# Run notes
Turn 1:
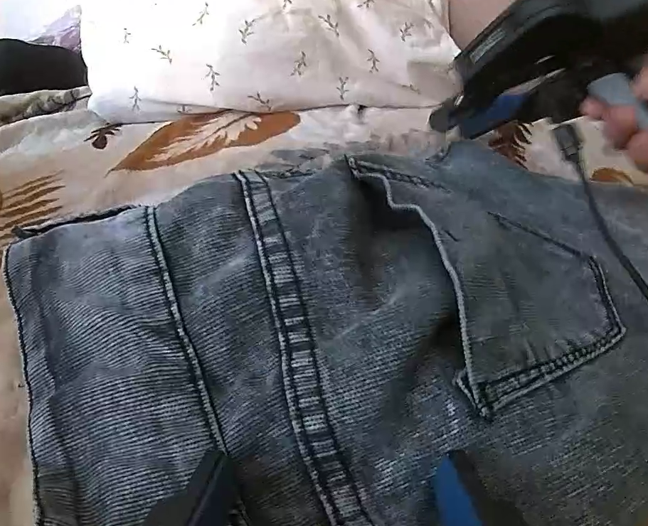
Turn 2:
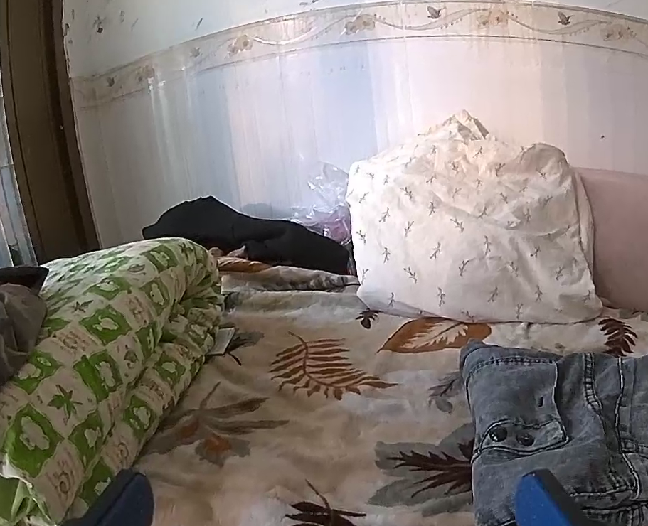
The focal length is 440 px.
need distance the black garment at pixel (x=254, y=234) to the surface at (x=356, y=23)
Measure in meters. 0.551 metres or so.
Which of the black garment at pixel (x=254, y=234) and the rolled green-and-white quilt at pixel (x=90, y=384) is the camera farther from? The black garment is more distant.
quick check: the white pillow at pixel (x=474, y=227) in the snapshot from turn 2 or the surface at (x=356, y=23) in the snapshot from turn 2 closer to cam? The white pillow at pixel (x=474, y=227) in the snapshot from turn 2 is closer.
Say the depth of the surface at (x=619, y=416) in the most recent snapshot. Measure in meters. That's 0.289 metres.
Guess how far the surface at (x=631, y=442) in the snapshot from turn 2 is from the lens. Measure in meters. Depth: 0.263 metres.
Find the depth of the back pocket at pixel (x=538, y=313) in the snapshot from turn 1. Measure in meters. The back pocket at pixel (x=538, y=313) in the snapshot from turn 1 sits about 0.144 metres away.
